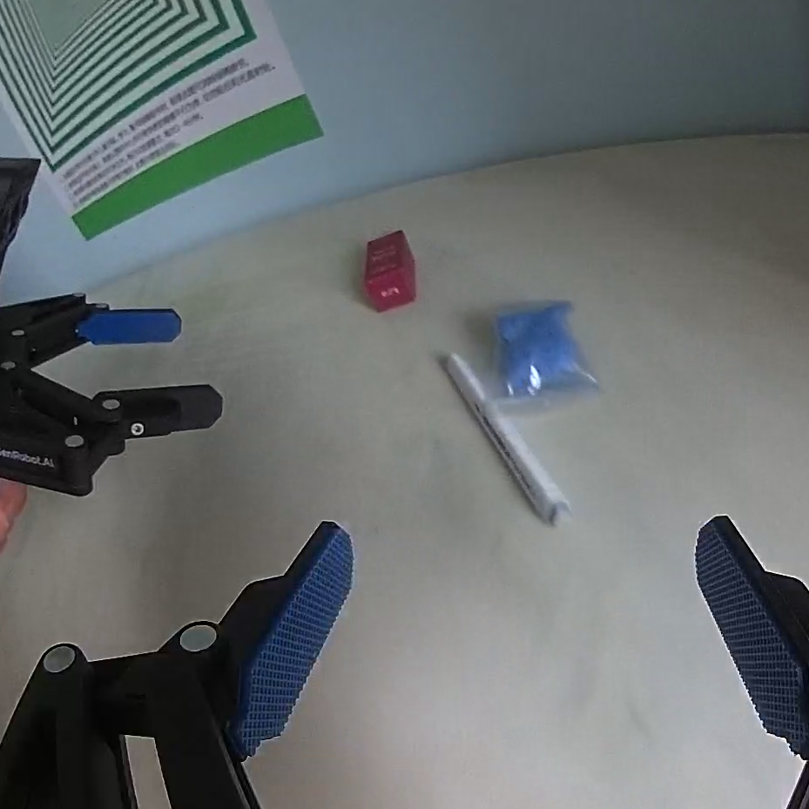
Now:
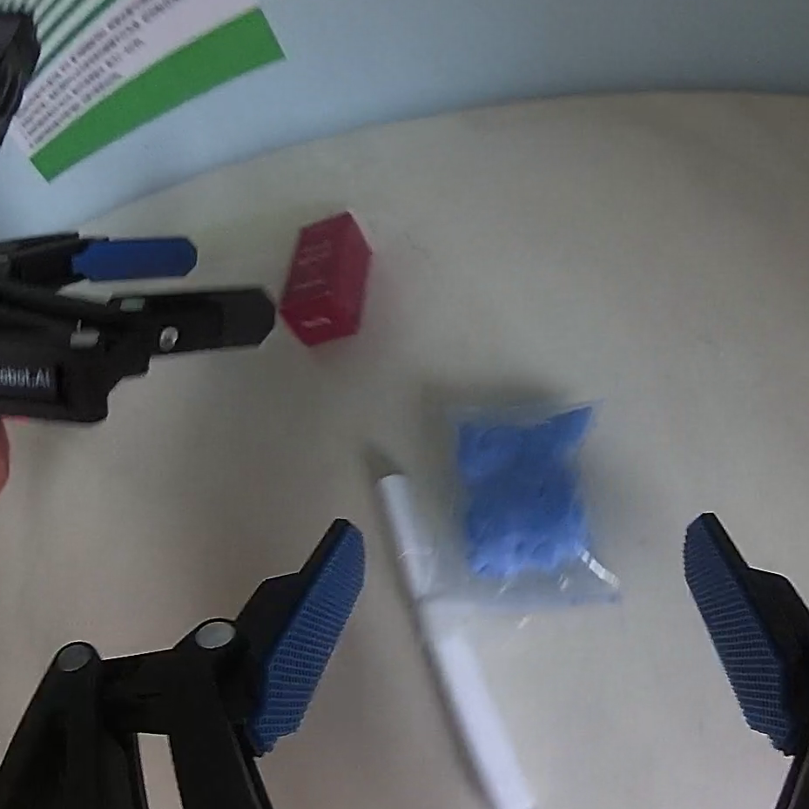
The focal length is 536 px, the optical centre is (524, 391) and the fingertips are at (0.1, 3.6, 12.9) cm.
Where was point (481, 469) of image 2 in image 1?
[513, 332]
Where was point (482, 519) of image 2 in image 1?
[517, 355]
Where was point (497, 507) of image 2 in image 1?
[525, 348]
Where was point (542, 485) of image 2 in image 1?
[549, 332]
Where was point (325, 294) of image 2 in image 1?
[399, 272]
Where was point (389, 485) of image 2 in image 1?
[454, 357]
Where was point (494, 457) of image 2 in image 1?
[520, 324]
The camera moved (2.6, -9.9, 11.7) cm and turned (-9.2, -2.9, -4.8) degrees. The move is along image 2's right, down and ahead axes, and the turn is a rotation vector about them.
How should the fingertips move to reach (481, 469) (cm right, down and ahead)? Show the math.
Match in image 1: (513, 332)
Lens distortion: small
Corrected for the turn = (513, 332) rotated by (9.2, 2.9, 4.8) degrees = (549, 243)
Shift in y = 243 - 469 = -226 px
Pixels from centre = 243 - 391 = -148 px
Depth = (focal length × move down - pixels from centre × move ahead) / shift = (536 × (-9.9) - (-148) × 11.7) / (-226) = (-5306.4 - (-1731.6)) / (-226) = -3574.8 / (-226) = 15.8 cm
Right of the camera = (x - centre x) × depth / focal length = (481 - 524) × 15.8 / 536 = -1.3 cm
Down from the camera = (y - centre y) × depth / focal length = (469 - 391) × 15.8 / 536 = 2.3 cm
From the fingertips = (right, down, depth) - fingertips = (-1.3, 2.3, 15.8) - (0.1, 3.6, 12.9) = (-1.4, -1.3, 2.9) cm
If I closed now, would that point be between the fingertips? no
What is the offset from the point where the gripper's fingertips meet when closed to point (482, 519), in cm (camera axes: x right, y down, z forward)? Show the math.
Match in image 1: (517, 355)
Lens distortion: small
Corrected for the turn = (517, 355) rotated by (9.2, 2.9, 4.8) degrees = (551, 268)
Shift in y = 268 - 519 = -251 px
Pixels from centre = 268 - 391 = -123 px
Depth = (focal length × move down - pixels from centre × move ahead) / shift = (536 × (-9.9) - (-123) × 11.7) / (-251) = (-5306.4 - (-1439.1)) / (-251) = -3867.3 / (-251) = 15.4 cm
Right of the camera = (x - centre x) × depth / focal length = (482 - 524) × 15.4 / 536 = -1.2 cm
Down from the camera = (y - centre y) × depth / focal length = (519 - 391) × 15.4 / 536 = 3.7 cm
From the fingertips = (right, down, depth) - fingertips = (-1.2, 3.7, 15.4) - (0.1, 3.6, 12.9) = (-1.3, 0.1, 2.5) cm
If I closed now, would that point be between the fingertips? no
